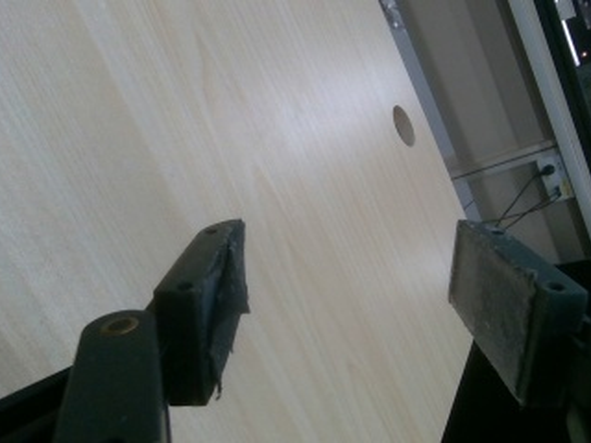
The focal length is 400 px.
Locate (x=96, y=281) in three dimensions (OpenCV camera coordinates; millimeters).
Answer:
(-81, 25, 167)

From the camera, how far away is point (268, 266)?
24.2cm

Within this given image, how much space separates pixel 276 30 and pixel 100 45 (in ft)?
0.505

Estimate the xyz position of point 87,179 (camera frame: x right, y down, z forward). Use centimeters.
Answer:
(-8.9, -1.8, 17.5)

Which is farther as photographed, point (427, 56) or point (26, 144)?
point (427, 56)

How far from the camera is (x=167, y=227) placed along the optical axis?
19.8 centimetres

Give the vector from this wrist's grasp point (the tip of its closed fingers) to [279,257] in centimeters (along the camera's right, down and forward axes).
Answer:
(-2.3, 1.6, 14.0)

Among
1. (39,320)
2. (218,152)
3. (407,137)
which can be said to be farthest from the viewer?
(407,137)

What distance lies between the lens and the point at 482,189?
1848 millimetres

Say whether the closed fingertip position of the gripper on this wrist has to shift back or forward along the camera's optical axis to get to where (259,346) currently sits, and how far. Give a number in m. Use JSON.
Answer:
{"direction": "forward", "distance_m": 0.111}

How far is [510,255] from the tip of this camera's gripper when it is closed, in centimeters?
4.5

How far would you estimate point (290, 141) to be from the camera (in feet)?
0.953

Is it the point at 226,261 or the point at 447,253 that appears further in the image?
the point at 447,253

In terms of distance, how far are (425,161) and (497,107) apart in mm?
1457

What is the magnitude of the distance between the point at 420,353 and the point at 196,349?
0.330m

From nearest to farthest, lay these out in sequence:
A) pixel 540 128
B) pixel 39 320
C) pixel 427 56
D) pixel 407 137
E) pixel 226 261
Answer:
1. pixel 226 261
2. pixel 39 320
3. pixel 407 137
4. pixel 540 128
5. pixel 427 56

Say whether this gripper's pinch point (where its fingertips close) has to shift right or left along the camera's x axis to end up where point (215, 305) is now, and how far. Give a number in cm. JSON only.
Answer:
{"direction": "left", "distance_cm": 2.9}

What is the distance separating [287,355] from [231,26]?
0.710 feet

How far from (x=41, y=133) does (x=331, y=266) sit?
0.630ft

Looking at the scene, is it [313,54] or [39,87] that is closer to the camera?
[39,87]

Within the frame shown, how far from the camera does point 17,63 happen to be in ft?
0.541

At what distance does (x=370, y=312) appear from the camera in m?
0.313

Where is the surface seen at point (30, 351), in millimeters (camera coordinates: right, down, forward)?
(-94, 46, 145)

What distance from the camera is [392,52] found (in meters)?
0.500

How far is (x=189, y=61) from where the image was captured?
234mm

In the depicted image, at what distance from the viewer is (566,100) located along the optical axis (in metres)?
1.484

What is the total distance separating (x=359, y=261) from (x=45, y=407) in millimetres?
272
